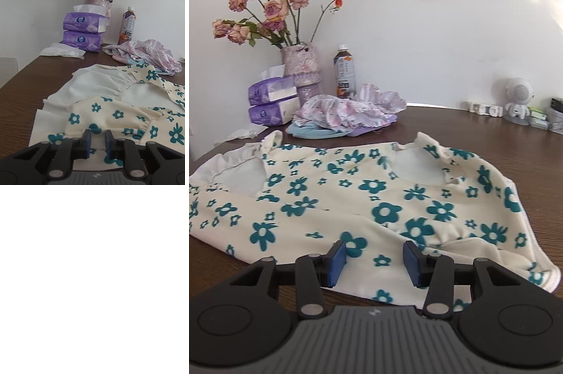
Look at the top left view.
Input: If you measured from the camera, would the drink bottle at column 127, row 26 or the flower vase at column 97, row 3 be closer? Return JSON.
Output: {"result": "flower vase"}
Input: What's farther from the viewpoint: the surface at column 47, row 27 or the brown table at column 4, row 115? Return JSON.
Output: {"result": "surface at column 47, row 27"}
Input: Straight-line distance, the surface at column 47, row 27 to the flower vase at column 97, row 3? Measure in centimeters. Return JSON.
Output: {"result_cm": 32.7}
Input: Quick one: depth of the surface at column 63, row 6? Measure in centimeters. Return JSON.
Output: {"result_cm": 61.3}
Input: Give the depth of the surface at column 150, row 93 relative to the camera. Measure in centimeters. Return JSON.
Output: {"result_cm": 28.2}
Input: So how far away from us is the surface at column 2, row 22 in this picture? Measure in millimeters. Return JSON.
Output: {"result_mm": 664}
